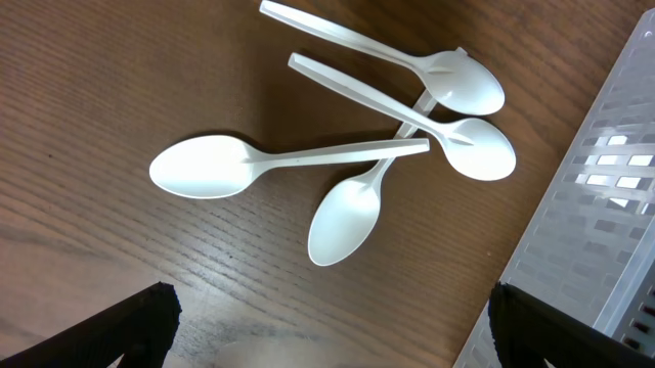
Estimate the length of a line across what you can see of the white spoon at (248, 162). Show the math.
Actual size ≈ 16.8 cm
Opposite edges: (149, 173), (427, 145)
Size in pixels = √((427 - 149)² + (173 - 145)²) = 279 px
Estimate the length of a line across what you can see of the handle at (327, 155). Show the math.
Actual size ≈ 9.9 cm
Opposite edges: (270, 161), (428, 145)
Size in pixels = √((428 - 270)² + (161 - 145)²) = 159 px
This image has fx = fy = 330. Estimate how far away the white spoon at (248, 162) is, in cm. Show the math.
Depth = focal length × actual size / size in pixels = 330 × 16.8 / 279 = 19.9 cm
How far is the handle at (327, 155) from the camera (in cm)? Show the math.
Depth = focal length × actual size / size in pixels = 330 × 9.9 / 159 = 20.5 cm
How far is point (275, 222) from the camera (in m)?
0.216
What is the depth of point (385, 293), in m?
0.230
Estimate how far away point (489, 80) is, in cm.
21.5
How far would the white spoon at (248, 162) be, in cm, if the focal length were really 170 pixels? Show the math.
Depth = focal length × actual size / size in pixels = 170 × 16.8 / 279 = 10.2 cm
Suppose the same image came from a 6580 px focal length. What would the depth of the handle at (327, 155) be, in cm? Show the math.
Depth = focal length × actual size / size in pixels = 6580 × 9.9 / 159 = 409.7 cm
